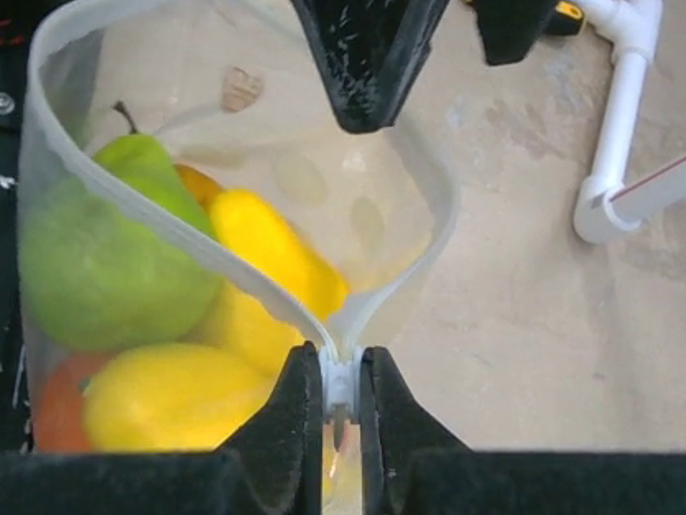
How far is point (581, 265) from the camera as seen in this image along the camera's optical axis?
0.542m

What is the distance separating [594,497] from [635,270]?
22.36 inches

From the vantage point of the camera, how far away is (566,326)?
523 mm

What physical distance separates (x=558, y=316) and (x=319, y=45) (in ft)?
1.366

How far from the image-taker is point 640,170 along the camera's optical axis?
1.927ft

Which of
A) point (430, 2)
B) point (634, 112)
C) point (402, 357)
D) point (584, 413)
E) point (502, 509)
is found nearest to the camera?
point (502, 509)

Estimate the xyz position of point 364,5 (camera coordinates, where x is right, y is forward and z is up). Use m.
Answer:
(0.004, 0.138, 0.050)

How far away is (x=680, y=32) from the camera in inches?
25.53

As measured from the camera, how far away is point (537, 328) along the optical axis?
1.690 ft

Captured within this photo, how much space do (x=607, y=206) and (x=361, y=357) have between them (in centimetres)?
42.9

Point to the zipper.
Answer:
(186, 227)

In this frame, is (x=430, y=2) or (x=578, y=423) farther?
(x=578, y=423)

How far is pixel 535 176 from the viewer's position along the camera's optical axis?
0.550 metres

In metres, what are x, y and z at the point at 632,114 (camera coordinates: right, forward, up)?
(0.233, 0.563, 0.115)

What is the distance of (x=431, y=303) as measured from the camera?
495 millimetres

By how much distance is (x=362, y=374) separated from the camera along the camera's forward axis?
0.364 ft

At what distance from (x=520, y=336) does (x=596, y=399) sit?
0.236 feet

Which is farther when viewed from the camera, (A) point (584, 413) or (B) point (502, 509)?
(A) point (584, 413)
